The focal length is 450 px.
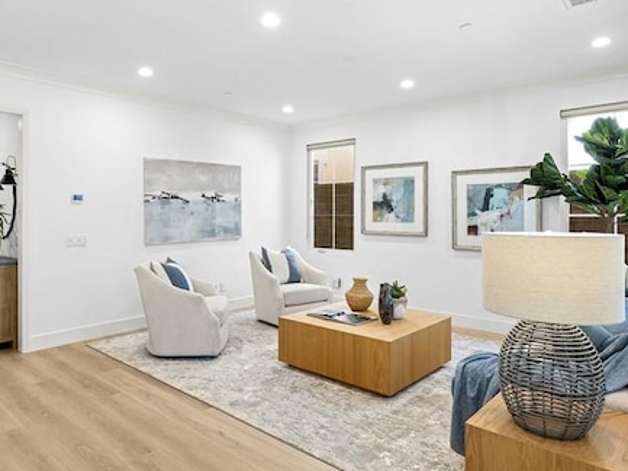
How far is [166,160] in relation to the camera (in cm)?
526

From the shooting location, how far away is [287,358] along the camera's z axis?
3.86 m

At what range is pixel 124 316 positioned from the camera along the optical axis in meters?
4.88

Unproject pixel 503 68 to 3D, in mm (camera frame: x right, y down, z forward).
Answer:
(1771, -1579, 4509)

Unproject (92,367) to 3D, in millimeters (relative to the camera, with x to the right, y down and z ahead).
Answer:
(-1926, 1144, 3741)

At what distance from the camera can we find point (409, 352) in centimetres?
351

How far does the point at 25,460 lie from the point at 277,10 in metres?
3.14

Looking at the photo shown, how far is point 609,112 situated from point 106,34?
467 centimetres

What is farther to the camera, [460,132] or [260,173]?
[260,173]

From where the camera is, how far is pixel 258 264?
5.14 meters

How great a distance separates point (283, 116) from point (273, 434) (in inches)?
184

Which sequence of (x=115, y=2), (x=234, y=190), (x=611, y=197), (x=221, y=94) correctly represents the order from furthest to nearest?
1. (x=234, y=190)
2. (x=221, y=94)
3. (x=611, y=197)
4. (x=115, y=2)

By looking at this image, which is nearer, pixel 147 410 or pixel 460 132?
pixel 147 410

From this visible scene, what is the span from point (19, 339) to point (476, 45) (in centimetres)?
489

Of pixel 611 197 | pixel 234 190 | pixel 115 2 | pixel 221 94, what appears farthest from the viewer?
pixel 234 190

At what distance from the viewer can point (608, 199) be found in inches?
157

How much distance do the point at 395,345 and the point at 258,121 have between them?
4.25 m

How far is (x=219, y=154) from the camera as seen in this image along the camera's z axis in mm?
5953

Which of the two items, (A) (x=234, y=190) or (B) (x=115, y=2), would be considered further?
(A) (x=234, y=190)

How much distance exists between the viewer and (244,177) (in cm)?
632

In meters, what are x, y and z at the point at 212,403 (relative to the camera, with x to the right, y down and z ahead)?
(-0.72, 1.18, 3.12)

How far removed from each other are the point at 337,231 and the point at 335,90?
2.20 m

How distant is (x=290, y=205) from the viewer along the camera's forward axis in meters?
7.14
